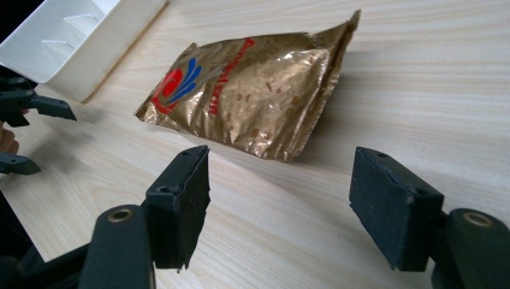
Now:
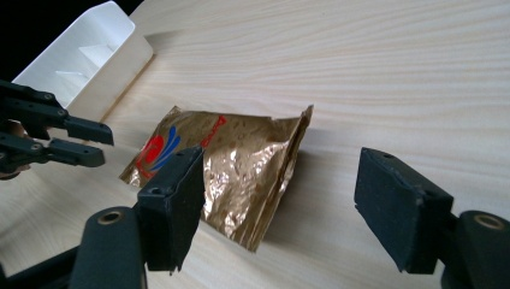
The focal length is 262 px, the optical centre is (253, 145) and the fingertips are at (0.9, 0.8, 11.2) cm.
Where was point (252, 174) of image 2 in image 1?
[288, 88]
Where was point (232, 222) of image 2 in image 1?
[264, 139]
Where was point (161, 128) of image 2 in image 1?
[179, 63]
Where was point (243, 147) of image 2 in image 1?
[277, 60]
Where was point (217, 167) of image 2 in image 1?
[245, 87]
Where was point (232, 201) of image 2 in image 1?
[264, 119]
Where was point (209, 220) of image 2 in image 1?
[237, 142]
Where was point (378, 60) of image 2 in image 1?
out of view
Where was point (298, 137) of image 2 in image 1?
[343, 45]
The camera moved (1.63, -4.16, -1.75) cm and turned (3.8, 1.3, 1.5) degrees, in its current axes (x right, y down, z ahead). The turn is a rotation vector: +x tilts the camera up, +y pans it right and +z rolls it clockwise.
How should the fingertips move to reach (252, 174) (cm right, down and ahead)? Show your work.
In image 1: (288, 88)
Lens distortion: small
Corrected for the turn = (288, 88) rotated by (-3.8, -1.3, -1.5) degrees = (280, 105)
Disparity in y = 105 − 174 = -69 px
Pixels from centre = 105 − 145 = -40 px
Depth = (focal length × move down − pixels from centre × move ahead) ÷ disparity = (262 × (-4.16) − (-40) × (-1.75)) ÷ (-69) = (-1089.92 − 70) ÷ (-69) = -1159.92 ÷ (-69) = 16.8 cm
Right of the camera = (x − centre x) × depth ÷ focal length = (252 − 253) × 16.8 ÷ 262 = -0.1 cm
Down from the camera = (y − centre y) × depth ÷ focal length = (174 − 145) × 16.8 ÷ 262 = 1.9 cm
From the fingertips = (right, down, depth) − fingertips = (-0.1, 1.9, 16.8) − (0.9, 0.8, 11.2) = (-1.0, 1.1, 5.6) cm
Would the fingertips close on that exact spot? no
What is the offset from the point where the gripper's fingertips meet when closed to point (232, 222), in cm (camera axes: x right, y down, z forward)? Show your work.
In image 1: (264, 139)
Lens distortion: small
Corrected for the turn = (264, 139) rotated by (-3.8, -1.3, -1.5) degrees = (258, 156)
Disparity in y = 156 − 222 = -66 px
Pixels from centre = 156 − 145 = 11 px
Depth = (focal length × move down − pixels from centre × move ahead) ÷ disparity = (262 × (-4.16) − 11 × (-1.75)) ÷ (-66) = (-1089.92 − (-19.25)) ÷ (-66) = -1070.67 ÷ (-66) = 16.2 cm
Right of the camera = (x − centre x) × depth ÷ focal length = (232 − 253) × 16.2 ÷ 262 = -1.3 cm
Down from the camera = (y − centre y) × depth ÷ focal length = (222 − 145) × 16.2 ÷ 262 = 4.8 cm
From the fingertips = (right, down, depth) − fingertips = (-1.3, 4.8, 16.2) − (0.9, 0.8, 11.2) = (-2.2, 4.0, 5.0) cm
Would the fingertips close on that exact spot? no
